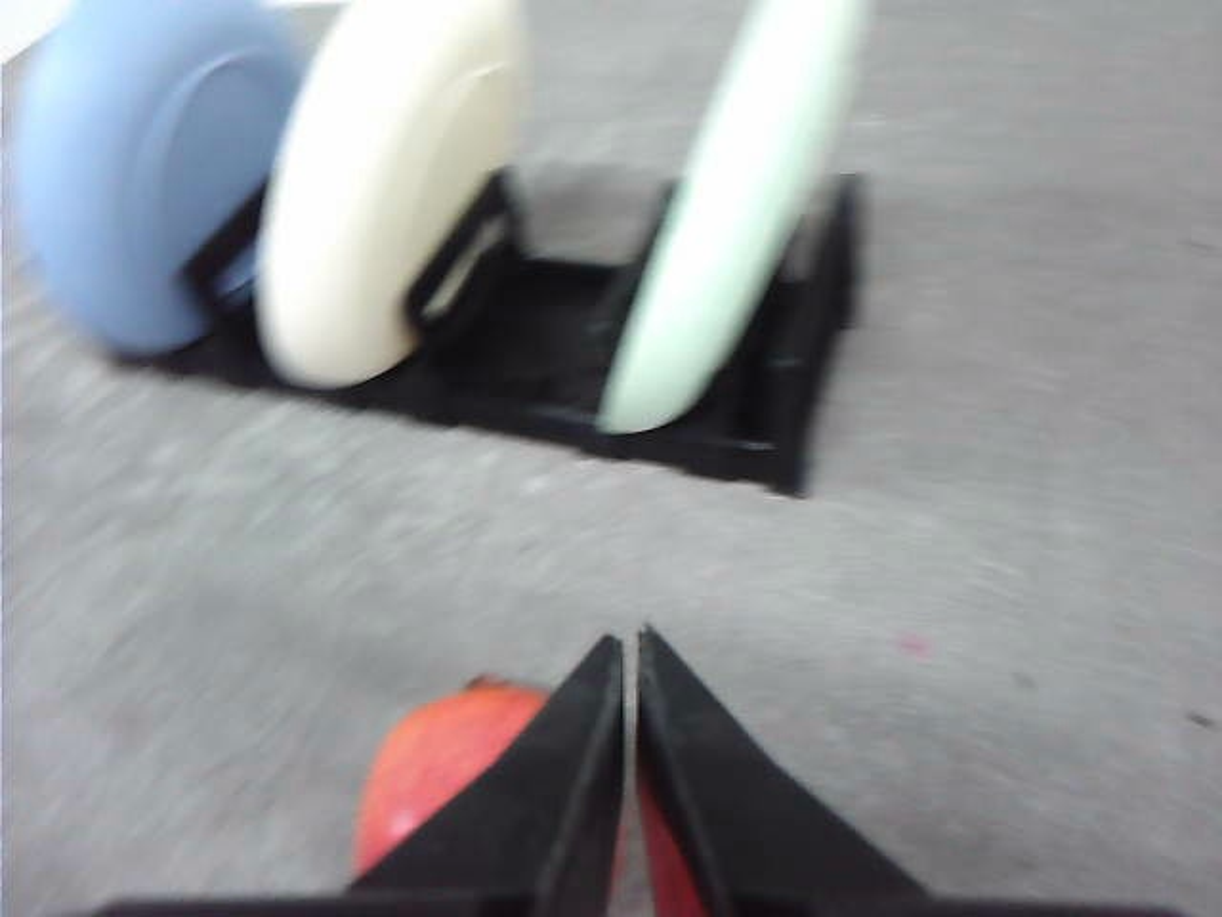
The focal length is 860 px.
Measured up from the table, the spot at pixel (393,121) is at 15.1 cm.
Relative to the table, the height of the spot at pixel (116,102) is 15.6 cm.
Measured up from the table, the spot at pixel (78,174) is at 14.0 cm.
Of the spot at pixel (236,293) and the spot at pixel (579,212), the spot at pixel (579,212) is lower.
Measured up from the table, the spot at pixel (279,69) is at 12.2 cm.
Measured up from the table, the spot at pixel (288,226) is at 13.3 cm.
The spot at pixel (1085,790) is 0.0 cm above the table.
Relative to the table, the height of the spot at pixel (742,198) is 15.0 cm.
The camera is 29.5 cm above the table.
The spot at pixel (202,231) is 8.2 cm above the table.
